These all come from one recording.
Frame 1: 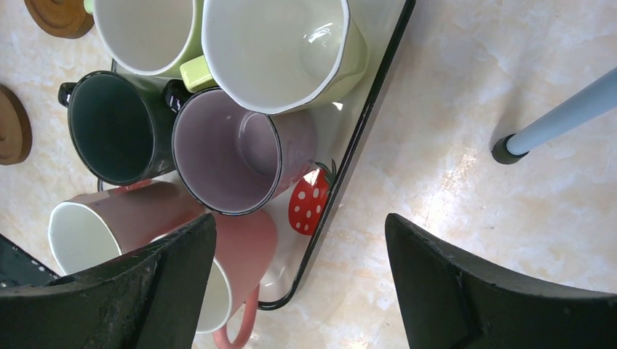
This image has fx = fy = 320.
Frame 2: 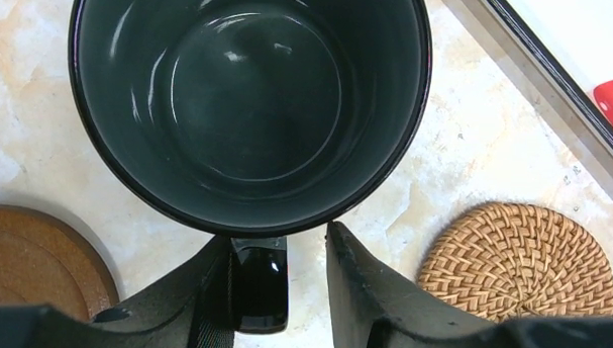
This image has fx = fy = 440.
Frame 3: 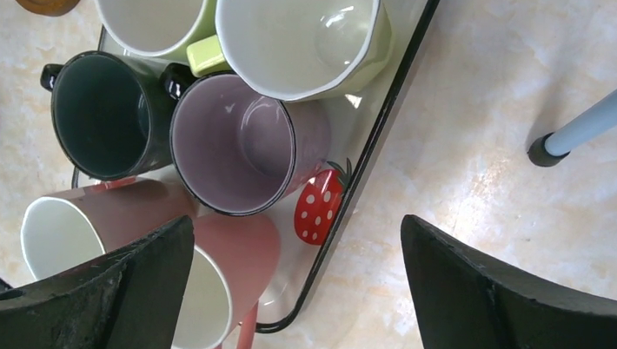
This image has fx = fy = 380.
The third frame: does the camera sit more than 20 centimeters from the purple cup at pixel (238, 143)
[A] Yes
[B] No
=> A
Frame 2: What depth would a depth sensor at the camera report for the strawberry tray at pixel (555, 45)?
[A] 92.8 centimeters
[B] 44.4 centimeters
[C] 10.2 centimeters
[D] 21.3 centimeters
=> D
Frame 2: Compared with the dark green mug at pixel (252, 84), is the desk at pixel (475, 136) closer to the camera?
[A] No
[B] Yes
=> A
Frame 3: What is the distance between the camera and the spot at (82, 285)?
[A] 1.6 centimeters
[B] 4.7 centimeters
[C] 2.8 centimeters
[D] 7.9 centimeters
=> D
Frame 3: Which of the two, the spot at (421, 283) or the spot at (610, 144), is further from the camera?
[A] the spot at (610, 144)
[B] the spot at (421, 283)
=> A
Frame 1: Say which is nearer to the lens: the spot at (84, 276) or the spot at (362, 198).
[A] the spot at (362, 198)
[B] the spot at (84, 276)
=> B
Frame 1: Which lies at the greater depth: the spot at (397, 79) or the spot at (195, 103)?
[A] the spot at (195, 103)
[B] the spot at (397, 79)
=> B
